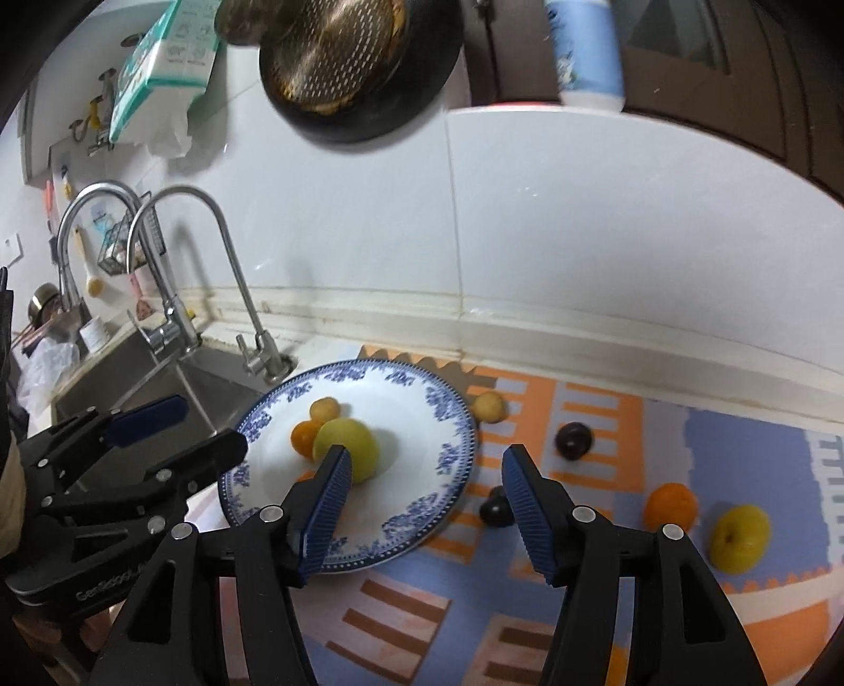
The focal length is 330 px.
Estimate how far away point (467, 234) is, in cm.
28.1
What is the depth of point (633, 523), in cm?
16.8
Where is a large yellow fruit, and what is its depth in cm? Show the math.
Location: (347, 432)
Edges: (318, 431), (377, 463)
Size in pixels = √((377 − 318)² + (463 − 431)²) = 67 px
Real size ≈ 4.7 cm
Depth = focal length × real size / size in pixels = 330 × 4.7 / 67 = 23.1 cm
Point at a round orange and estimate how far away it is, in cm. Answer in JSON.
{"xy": [303, 434], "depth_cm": 23.9}
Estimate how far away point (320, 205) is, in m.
0.320
